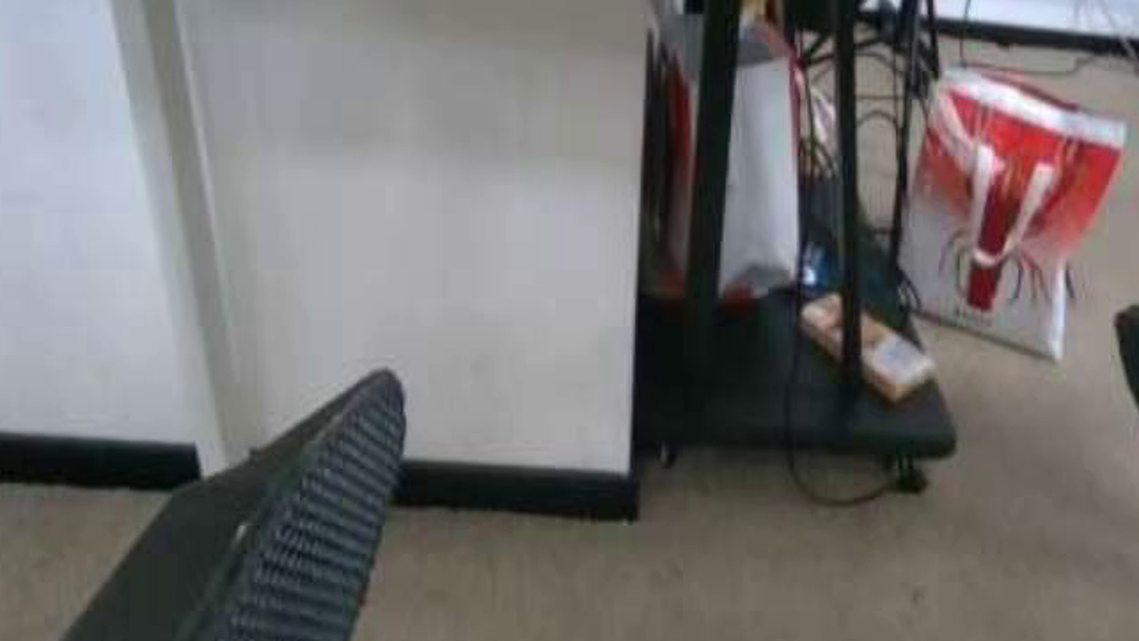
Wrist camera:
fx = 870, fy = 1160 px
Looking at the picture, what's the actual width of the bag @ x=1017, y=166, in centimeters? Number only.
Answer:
26.4
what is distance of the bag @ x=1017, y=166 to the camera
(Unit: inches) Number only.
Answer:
51.5
